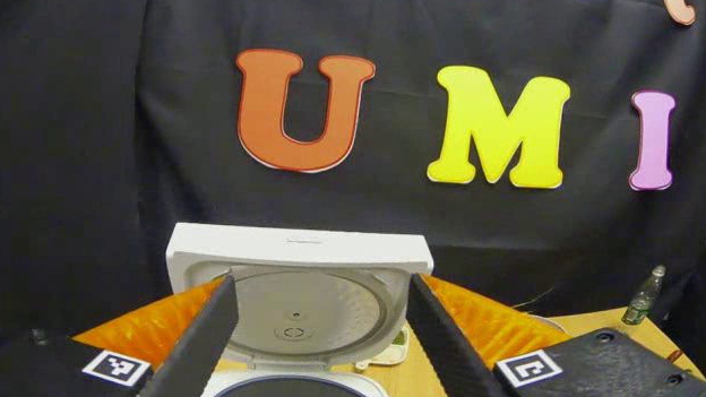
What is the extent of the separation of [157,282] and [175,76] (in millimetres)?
617

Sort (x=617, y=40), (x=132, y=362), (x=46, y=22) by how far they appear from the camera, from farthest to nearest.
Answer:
(x=617, y=40) > (x=46, y=22) > (x=132, y=362)

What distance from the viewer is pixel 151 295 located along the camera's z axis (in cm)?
85.2

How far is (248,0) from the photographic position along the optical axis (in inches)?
25.90

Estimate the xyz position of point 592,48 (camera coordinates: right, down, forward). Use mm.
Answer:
(587, -370, 657)

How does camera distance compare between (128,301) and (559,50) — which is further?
(128,301)

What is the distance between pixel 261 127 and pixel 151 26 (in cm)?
39.0

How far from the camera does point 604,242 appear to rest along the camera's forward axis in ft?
2.485

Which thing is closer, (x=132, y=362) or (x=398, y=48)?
(x=132, y=362)

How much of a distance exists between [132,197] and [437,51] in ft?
2.618

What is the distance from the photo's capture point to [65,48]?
482 mm

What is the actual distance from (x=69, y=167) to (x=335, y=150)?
578 mm

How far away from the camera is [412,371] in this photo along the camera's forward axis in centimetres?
56.9

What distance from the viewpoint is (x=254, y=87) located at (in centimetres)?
71.4

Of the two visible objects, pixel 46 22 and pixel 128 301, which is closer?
pixel 46 22

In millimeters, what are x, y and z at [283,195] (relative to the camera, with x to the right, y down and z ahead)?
(-152, -6, 782)

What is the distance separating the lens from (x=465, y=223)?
77.7 centimetres

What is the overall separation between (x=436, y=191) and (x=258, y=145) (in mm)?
402

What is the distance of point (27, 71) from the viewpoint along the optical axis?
0.426m

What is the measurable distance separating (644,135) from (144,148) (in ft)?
3.960

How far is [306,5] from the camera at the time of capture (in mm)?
665

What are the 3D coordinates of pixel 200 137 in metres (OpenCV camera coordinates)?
(-0.337, -0.143, 0.737)

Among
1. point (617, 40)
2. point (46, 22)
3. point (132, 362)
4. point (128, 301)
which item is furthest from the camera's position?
point (128, 301)
